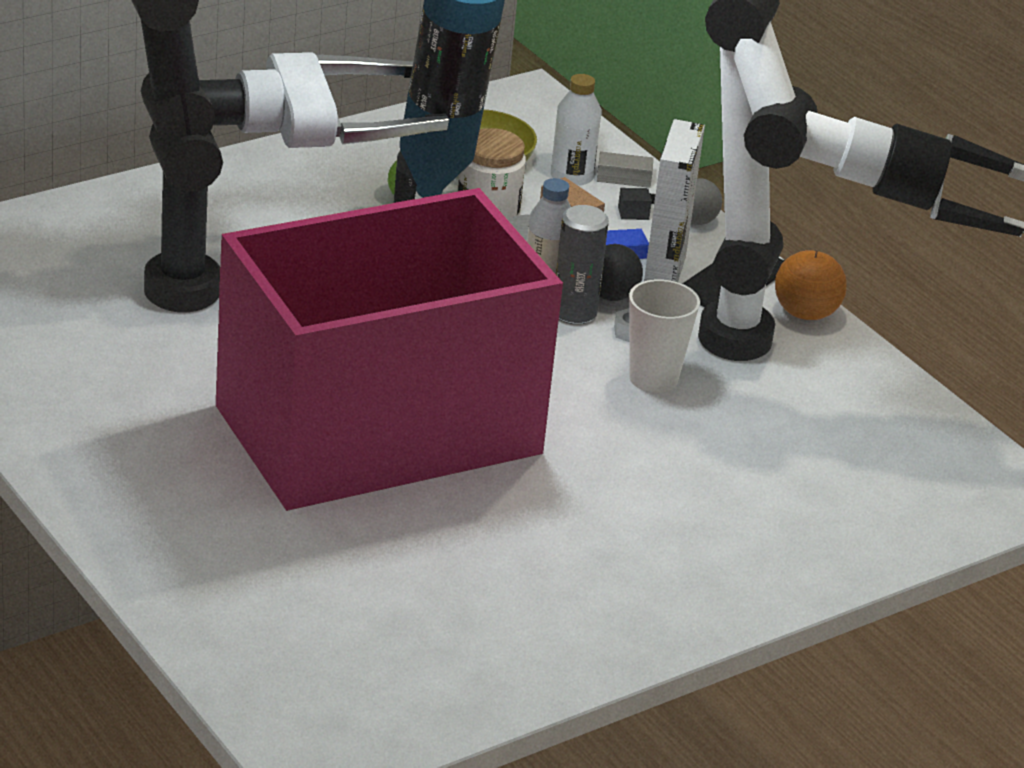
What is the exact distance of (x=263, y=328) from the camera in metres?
2.98

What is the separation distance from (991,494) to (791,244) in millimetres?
1917

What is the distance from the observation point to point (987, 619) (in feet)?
13.88

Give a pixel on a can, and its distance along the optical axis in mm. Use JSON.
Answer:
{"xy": [581, 262], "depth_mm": 3309}

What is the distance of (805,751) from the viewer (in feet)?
12.98

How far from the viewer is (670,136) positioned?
3.37m

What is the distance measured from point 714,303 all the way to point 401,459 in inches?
19.39

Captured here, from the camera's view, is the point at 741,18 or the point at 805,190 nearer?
the point at 741,18

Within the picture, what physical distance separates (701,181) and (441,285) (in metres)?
0.48

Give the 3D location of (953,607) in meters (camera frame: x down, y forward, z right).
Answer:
(0.325, 4.245, 0.643)

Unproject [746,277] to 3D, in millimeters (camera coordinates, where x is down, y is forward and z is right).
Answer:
(-119, 3268, 263)

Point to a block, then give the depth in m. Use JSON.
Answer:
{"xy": [625, 169], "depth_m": 3.619}

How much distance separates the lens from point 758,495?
3.12 metres

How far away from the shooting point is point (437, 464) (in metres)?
3.09

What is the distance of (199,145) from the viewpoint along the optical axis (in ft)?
10.48

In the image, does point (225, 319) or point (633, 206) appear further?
point (633, 206)

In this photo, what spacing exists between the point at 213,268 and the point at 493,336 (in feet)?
1.49

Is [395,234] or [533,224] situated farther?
[533,224]

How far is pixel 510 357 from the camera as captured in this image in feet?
10.00
